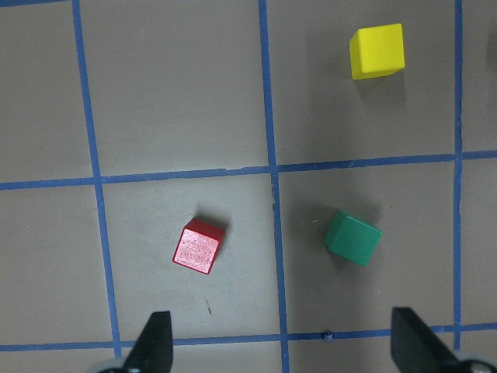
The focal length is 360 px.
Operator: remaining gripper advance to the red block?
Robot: 0.289 m.
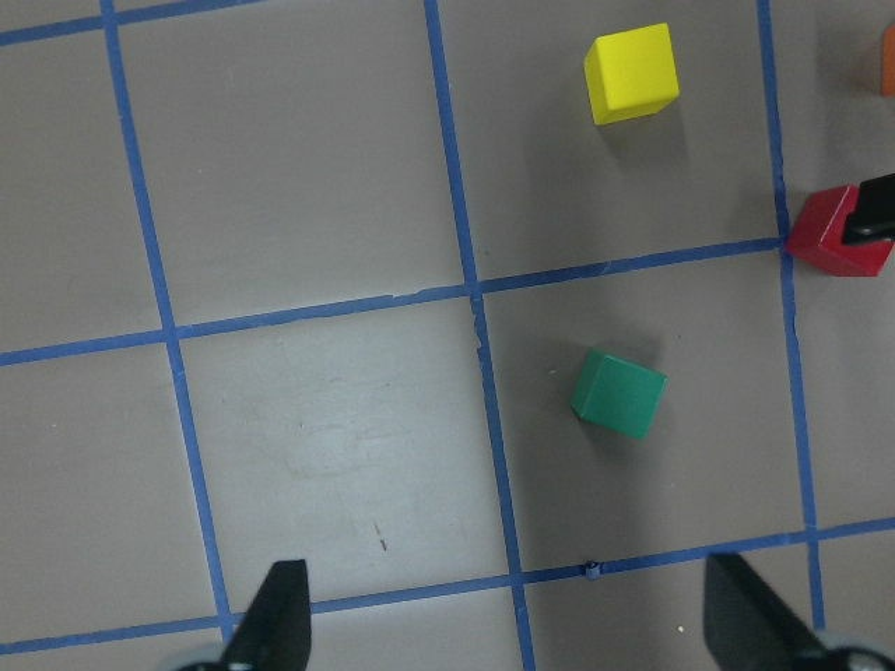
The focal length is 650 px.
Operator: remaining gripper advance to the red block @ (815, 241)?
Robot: 0.307 m.
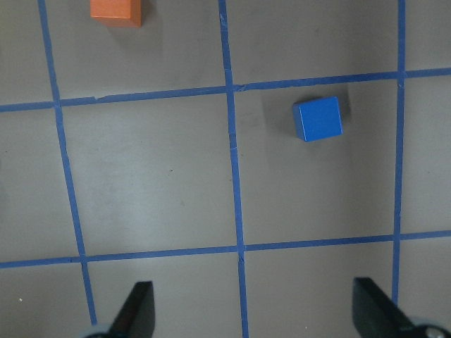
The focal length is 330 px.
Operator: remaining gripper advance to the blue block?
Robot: 0.266 m.
